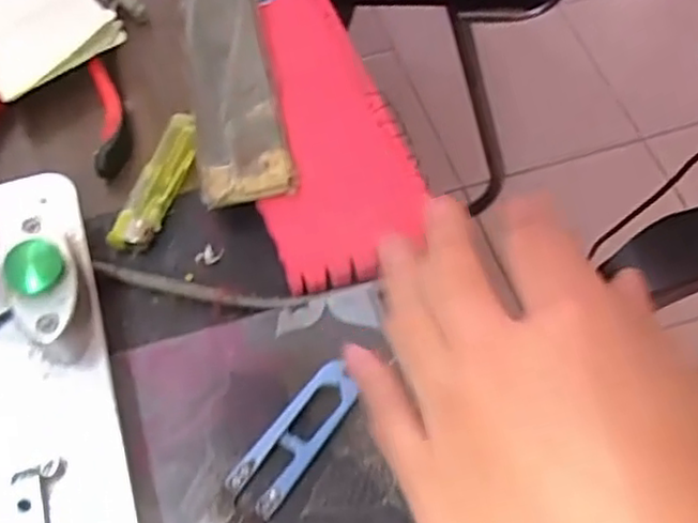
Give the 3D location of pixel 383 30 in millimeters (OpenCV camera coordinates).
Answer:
(55, -387, 1295)

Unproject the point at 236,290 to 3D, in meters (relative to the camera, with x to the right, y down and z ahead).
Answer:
(-0.051, 0.013, 0.331)

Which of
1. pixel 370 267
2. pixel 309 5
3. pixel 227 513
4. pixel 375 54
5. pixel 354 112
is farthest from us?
pixel 375 54

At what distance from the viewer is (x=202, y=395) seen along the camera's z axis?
0.312m

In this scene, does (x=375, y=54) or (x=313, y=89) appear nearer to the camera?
(x=313, y=89)

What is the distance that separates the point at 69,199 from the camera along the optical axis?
328 millimetres

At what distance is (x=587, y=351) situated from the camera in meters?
0.182

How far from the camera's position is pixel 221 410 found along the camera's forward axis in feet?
1.005

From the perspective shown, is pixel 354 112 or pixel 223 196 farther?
pixel 354 112

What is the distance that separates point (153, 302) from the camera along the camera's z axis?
1.072ft

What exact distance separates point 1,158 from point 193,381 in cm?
16.2

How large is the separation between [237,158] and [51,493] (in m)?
0.172

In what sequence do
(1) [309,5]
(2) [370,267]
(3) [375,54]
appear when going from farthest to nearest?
(3) [375,54] → (1) [309,5] → (2) [370,267]

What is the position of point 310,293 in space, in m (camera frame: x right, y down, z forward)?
(-0.017, 0.014, 0.329)

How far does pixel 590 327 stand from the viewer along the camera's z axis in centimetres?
18.4

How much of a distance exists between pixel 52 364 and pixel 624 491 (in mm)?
221

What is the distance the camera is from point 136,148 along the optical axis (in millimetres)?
379

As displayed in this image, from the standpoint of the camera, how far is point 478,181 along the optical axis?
1204 mm

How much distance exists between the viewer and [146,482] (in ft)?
0.953

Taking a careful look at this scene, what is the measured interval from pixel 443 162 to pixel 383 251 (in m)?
0.900

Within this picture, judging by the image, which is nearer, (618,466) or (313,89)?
(618,466)

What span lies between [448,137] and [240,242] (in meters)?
0.906
